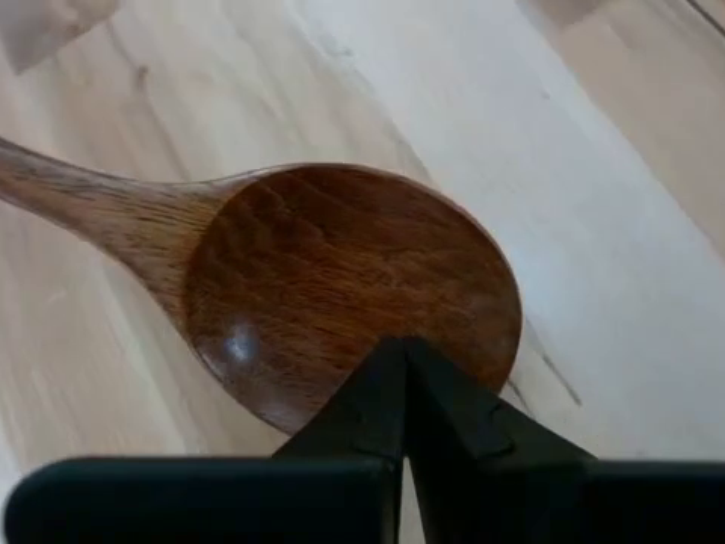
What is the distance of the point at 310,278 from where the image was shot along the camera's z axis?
0.098 m

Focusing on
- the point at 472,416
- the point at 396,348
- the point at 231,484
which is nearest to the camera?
the point at 231,484

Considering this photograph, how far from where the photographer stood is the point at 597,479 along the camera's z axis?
0.034 meters

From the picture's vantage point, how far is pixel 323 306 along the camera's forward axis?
99mm

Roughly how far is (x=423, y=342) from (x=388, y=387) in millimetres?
23

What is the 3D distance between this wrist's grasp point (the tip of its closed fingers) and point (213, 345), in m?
0.041

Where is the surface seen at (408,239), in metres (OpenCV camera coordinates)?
(0.009, -0.007, 0.099)

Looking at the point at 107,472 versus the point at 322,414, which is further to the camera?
the point at 322,414

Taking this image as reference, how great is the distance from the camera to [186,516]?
35mm

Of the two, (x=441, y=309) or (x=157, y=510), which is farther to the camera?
(x=441, y=309)

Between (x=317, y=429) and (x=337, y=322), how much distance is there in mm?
36

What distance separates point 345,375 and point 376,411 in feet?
0.099

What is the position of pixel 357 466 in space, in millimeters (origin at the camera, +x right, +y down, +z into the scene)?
(0, 14, 35)

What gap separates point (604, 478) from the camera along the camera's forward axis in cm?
3.4

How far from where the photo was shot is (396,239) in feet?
0.326

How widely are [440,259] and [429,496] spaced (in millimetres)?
44

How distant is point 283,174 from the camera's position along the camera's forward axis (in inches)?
3.90

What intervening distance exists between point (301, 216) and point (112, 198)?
0.040 metres

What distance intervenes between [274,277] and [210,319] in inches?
0.60

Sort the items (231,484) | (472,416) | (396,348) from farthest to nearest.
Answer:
(396,348)
(472,416)
(231,484)

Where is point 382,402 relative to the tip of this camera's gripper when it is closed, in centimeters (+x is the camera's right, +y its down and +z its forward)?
(-0.6, 0.0, -3.7)

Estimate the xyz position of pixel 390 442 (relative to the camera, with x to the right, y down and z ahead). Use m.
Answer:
(0.003, 0.021, 0.062)

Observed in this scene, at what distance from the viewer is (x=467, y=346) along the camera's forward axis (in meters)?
0.099

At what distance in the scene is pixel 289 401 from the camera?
0.099 m

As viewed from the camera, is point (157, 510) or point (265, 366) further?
point (265, 366)
